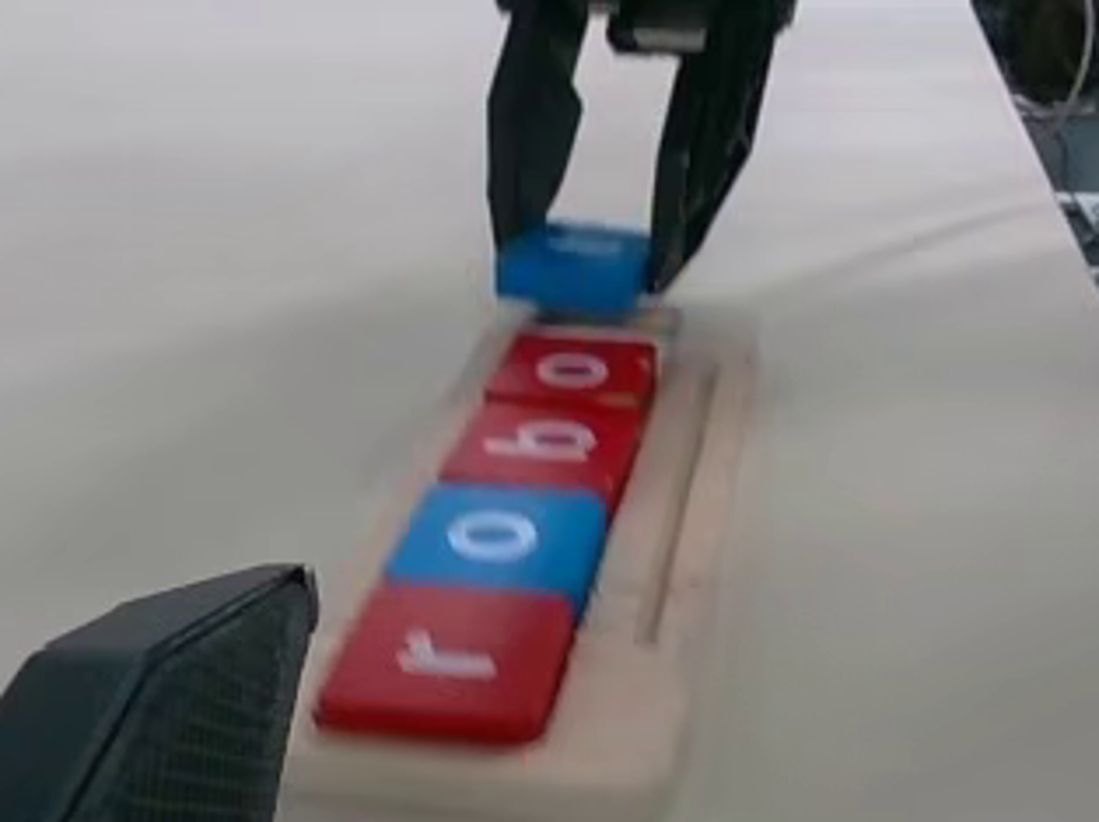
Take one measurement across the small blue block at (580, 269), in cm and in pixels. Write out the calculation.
Physical size ≈ 3.3 cm
Edges: (498, 259), (640, 277)
Size in pixels = sqrt((640 - 498)^2 + (277 - 259)^2) = 143 px
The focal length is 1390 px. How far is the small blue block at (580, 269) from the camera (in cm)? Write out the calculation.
Depth = focal length * physical size / size in pixels = 1390 * 3.3 / 143 = 32.1 cm
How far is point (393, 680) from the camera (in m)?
0.179
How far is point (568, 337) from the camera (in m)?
0.278
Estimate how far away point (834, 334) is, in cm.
31.7
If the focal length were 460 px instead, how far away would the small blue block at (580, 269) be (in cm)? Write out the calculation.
Depth = focal length * physical size / size in pixels = 460 * 3.3 / 143 = 10.6 cm
